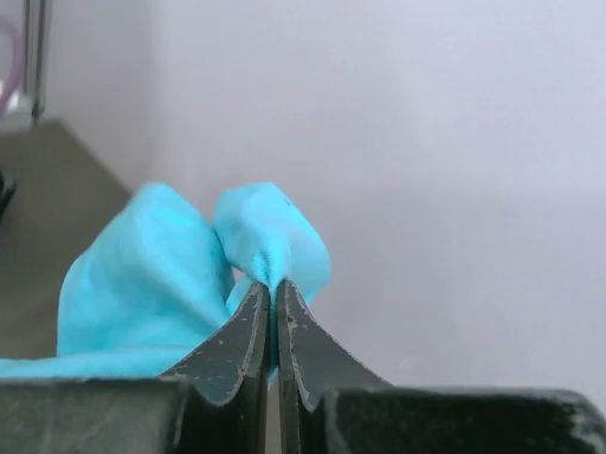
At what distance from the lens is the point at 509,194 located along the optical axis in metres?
0.458

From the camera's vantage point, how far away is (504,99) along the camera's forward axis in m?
0.426

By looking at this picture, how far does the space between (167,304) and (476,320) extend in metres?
0.427

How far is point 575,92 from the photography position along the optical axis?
1.294 ft

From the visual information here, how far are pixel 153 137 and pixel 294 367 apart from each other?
69.5 cm

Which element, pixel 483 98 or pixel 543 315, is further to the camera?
pixel 543 315

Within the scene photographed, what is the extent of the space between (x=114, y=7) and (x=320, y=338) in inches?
27.23

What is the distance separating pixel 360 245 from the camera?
0.582m

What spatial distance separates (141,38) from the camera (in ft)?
2.089

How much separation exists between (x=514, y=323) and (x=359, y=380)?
49.6 cm

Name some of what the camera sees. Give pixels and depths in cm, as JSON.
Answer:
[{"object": "cloth", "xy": [162, 278], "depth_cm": 20.2}]

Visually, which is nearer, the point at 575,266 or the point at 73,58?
the point at 575,266

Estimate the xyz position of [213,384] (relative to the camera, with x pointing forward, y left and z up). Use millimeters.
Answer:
(72, 14, -25)

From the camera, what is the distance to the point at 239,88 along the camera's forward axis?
0.581m

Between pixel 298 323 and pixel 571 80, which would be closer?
pixel 298 323

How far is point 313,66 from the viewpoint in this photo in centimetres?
51.2

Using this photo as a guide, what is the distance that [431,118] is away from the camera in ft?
1.534

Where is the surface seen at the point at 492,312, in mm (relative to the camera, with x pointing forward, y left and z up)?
(521, -211, -95)
